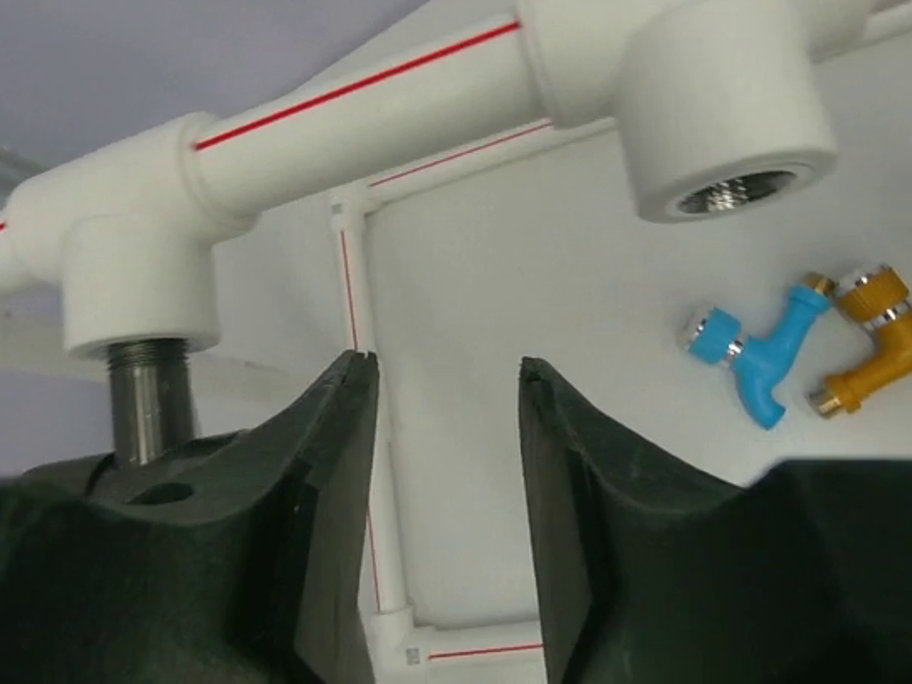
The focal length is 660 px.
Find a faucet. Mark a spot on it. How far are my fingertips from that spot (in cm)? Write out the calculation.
Where the fingertips would meet: at (447, 365), depth ≈ 14.9 cm
Faucet: at (872, 296), depth ≈ 41.9 cm
Forward = object depth − fingertip depth = 41.9 − 14.9 = 27.0 cm
Right of the fingertips ≈ 26.7 cm
Down from the fingertips ≈ -1.0 cm
Total distance = √(forward² + right² + down²) = √(27.0² + 26.7² + (-1.0)²) = 38.0 cm
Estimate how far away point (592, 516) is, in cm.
7.0
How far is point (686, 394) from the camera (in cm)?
47.7
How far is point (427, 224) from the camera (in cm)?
59.2
